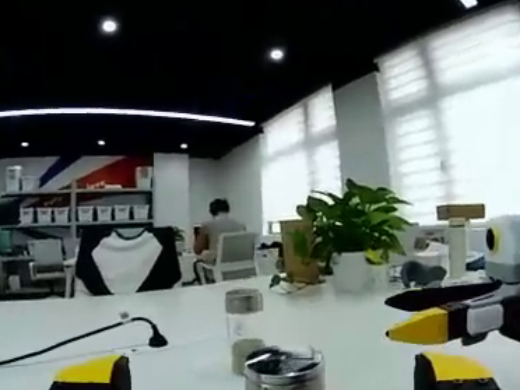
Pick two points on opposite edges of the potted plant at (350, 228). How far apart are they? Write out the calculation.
True size ≈ 33.0 cm
Opposite edges: (318, 262), (389, 188)
Apparent size = √((389 - 318)² + (262 - 188)²) = 103 px
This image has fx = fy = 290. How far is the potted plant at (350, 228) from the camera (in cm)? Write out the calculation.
Distance = focal length × true size / apparent size = 290 × 33.0 / 103 = 92.9 cm
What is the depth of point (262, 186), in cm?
453.9
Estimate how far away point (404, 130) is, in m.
2.42
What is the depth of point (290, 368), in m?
0.17
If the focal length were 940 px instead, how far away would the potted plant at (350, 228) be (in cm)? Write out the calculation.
Distance = focal length × true size / apparent size = 940 × 33.0 / 103 = 301.2 cm
